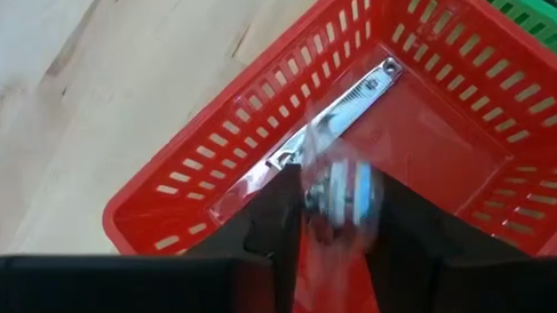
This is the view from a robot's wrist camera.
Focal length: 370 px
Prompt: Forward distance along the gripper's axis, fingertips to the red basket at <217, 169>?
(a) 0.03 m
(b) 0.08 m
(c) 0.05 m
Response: (c) 0.05 m

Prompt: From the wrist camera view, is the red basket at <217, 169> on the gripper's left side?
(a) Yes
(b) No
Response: (a) Yes

